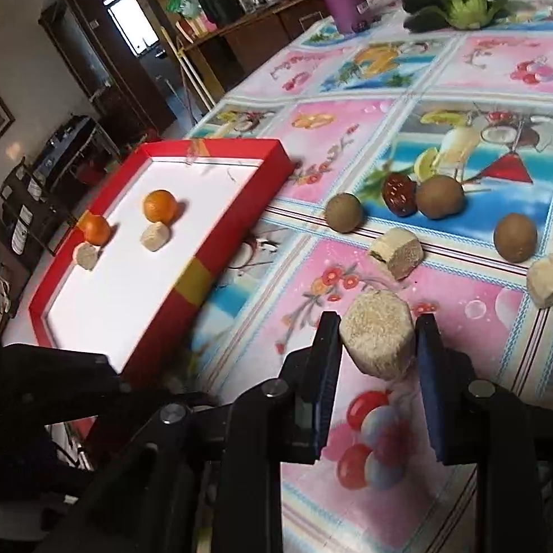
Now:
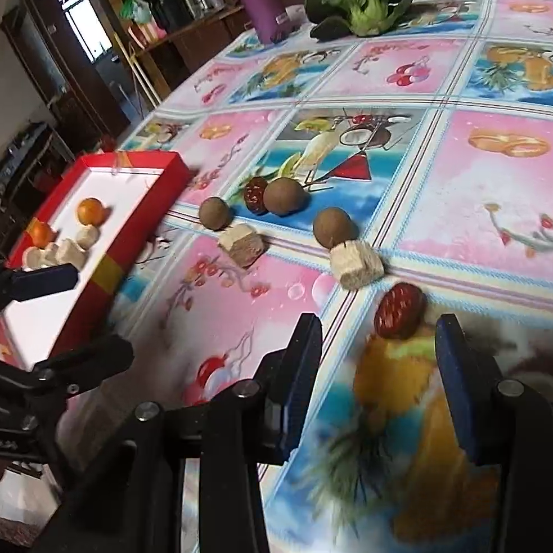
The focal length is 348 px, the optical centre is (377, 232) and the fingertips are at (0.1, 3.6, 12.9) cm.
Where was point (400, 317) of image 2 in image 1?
out of view
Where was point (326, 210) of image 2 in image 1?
[511, 217]
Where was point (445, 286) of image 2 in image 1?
out of view
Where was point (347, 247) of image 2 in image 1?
out of view
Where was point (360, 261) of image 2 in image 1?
out of view
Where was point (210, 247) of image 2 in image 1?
[341, 253]
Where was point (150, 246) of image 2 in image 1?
[248, 249]
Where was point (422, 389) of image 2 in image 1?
out of view
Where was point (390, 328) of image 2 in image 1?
out of view
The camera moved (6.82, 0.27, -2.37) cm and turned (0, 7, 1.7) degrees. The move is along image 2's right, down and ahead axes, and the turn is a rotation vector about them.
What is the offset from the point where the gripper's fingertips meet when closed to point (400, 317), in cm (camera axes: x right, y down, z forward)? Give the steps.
In image 1: out of view, so can't triangulate
Estimated depth: about 13.9 cm
Right of the camera = (x - centre x) * depth / focal length = (400 - 377) * 13.9 / 348 = 0.9 cm
Down from the camera = (y - centre y) * depth / focal length = (317 - 232) * 13.9 / 348 = 3.4 cm
Offset = (right, down, depth) - fingertips = (0.9, 3.4, 13.9) - (0.1, 3.6, 12.9) = (0.8, -0.2, 1.0) cm
If I closed now, would that point be between the fingertips? maybe
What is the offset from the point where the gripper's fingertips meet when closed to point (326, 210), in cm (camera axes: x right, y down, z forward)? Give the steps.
In image 1: (511, 217)
Lens distortion: small
Without the rotation = (511, 217) rotated by (0, -7, -1.7) degrees = (464, 214)
Parallax in x = 464 - 326 = 138 px
Pixels from centre = 464 - 377 = 87 px
Depth = (focal length * move right - pixels from centre * move ahead) / parallax = (348 * 6.82 - 87 * (-2.37)) / 138 = (2373.36 - (-206.19)) / 138 = 2579.55 / 138 = 18.7 cm
Right of the camera = (x - centre x) * depth / focal length = (326 - 377) * 18.7 / 348 = -2.7 cm
Down from the camera = (y - centre y) * depth / focal length = (210 - 232) * 18.7 / 348 = -1.2 cm
Offset = (right, down, depth) - fingertips = (-2.7, -1.2, 18.7) - (0.1, 3.6, 12.9) = (-2.8, -4.8, 5.8) cm
If I closed now, would that point be between the fingertips? no
